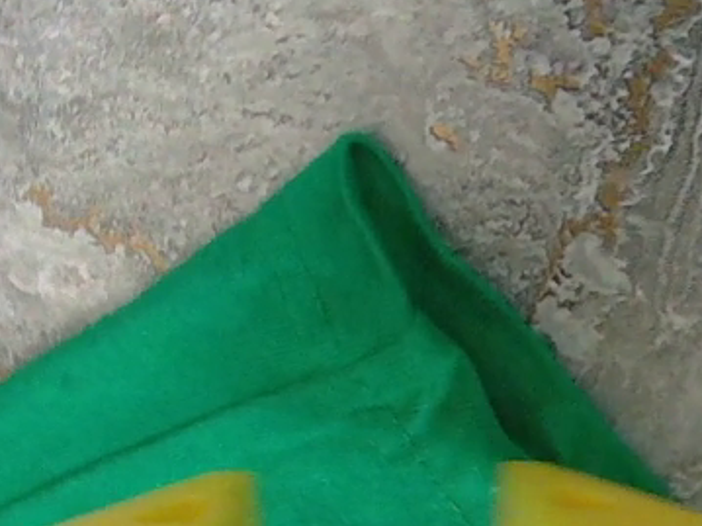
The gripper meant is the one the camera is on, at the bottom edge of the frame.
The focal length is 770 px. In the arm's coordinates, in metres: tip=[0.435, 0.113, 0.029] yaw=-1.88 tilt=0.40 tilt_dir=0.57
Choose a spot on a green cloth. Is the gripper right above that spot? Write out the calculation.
Green cloth: pixel (325, 354)
Where the gripper would land: (401, 463)
Offset right in the picture ≈ -0.010 m
Offset up in the picture ≈ 0.015 m
Picture right, in the arm's axes = (cos(yaw), sin(yaw)) = (cos(-1.88), sin(-1.88)) = (-0.304, -0.953)
Picture up, in the arm's axes = (-sin(yaw), cos(yaw)) = (0.953, -0.304)
Move = offset right × picture right + offset up × picture up = -0.010 × (-0.304, -0.953) + 0.015 × (0.953, -0.304) = (0.017, 0.005) m
New position = tip + move = (0.435, 0.113) + (0.017, 0.005) = (0.452, 0.118) m
Length of the move = √(0.017² + 0.005²) = 0.018 m
Lined up (within 0.02 m)? 0.018 < 0.02, so yes
